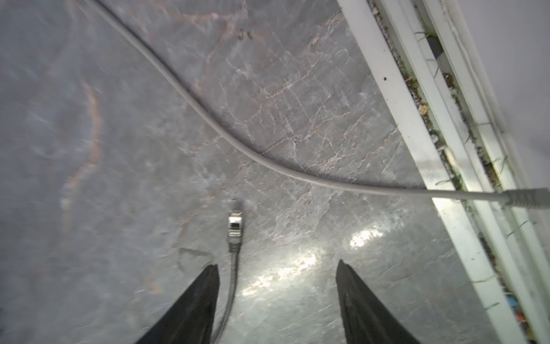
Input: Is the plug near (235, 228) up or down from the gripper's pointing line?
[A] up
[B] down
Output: [B]
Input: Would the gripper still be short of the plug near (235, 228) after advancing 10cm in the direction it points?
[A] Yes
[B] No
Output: [B]
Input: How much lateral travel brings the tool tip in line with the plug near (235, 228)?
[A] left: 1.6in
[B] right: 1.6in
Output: [A]
